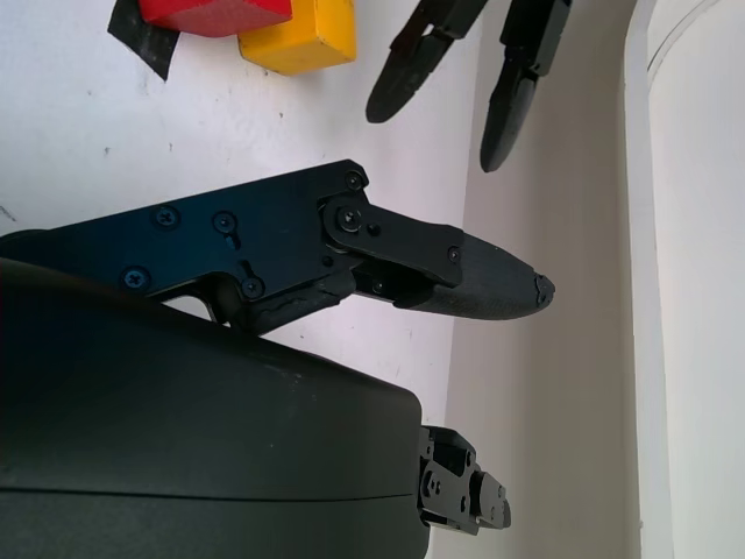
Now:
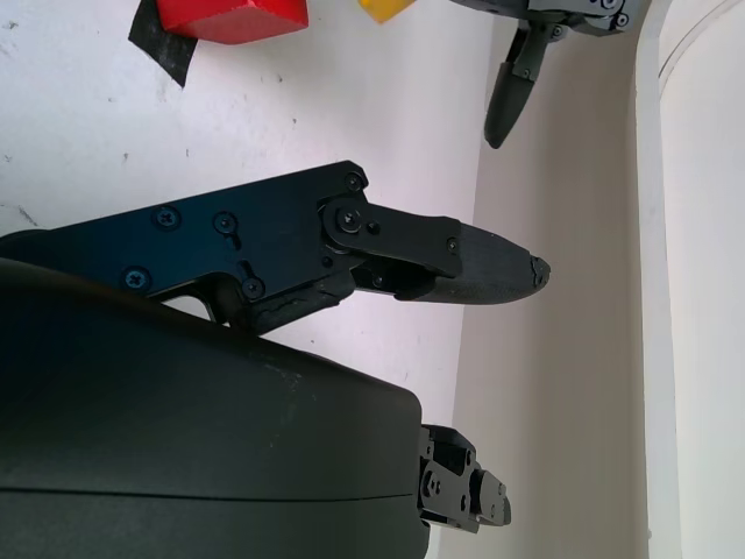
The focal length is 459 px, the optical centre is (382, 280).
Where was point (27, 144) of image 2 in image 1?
[3, 139]
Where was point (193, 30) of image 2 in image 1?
[175, 23]
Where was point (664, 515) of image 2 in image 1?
[654, 504]
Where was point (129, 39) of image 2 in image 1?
[109, 31]
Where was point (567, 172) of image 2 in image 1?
[557, 166]
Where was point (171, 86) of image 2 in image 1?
[153, 80]
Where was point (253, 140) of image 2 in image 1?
[238, 134]
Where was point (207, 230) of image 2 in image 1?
on the gripper
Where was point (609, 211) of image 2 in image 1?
[599, 204]
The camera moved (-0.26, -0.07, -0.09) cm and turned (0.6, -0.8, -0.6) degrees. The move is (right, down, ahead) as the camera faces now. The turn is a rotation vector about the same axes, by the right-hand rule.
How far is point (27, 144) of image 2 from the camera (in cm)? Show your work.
In image 1: (3, 139)
Lens distortion: small
Without the rotation = (3, 139) rotated by (-0.6, 0.8, 0.6) degrees = (16, 142)
Disparity in x = 16 - 27 = -11 px
Pixels from centre = 16 - 382 = -366 px
Depth = (focal length * move right - pixels from centre * move ahead) / disparity = (459 * (-0.26) - (-366) * (-0.09)) / (-11) = (-119.34 - 32.94) / (-11) = -152.28 / (-11) = 13.8 cm
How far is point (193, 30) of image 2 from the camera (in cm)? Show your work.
In image 1: (175, 23)
Lens distortion: small
Without the rotation = (175, 23) rotated by (-0.6, 0.8, 0.6) degrees = (186, 29)
Disparity in x = 186 - 193 = -7 px, too small to triangulate
Depth ~ 19.4 cm
